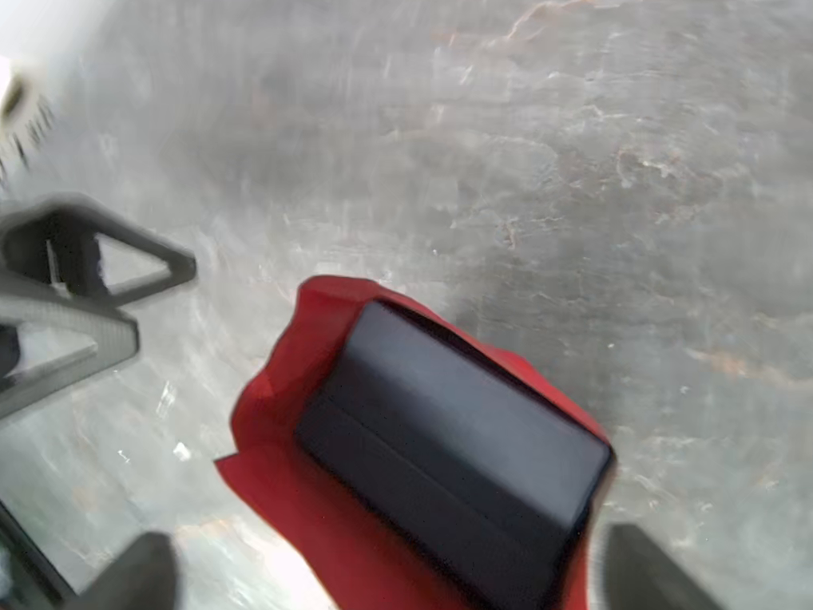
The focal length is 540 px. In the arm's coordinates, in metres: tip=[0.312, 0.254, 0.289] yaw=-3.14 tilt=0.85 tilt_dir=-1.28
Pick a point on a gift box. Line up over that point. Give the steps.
Gift box: pixel (450, 468)
Spot straight below the gripper: (497, 496)
Gap right in the picture: about -0.020 m
Gap up in the picture: about 0.010 m
Picture right, in the arm's axes = (cos(yaw), sin(yaw)) = (cos(-3.14), sin(-3.14)) = (-1.000, -0.002)
Picture up, in the arm's axes = (-sin(yaw), cos(yaw)) = (0.002, -1.000)
Move = gap right * picture right + gap up * picture up = -0.020 * (-1.000, -0.002) + 0.010 * (0.002, -1.000) = (0.020, -0.010) m
New position = tip + move = (0.312, 0.254) + (0.020, -0.010) = (0.332, 0.244) m
Length of the move = sqrt(0.020^2 + (-0.010)^2) = 0.022 m
Lined up before the move (within 0.02 m)? 0.022 >= 0.02, so no
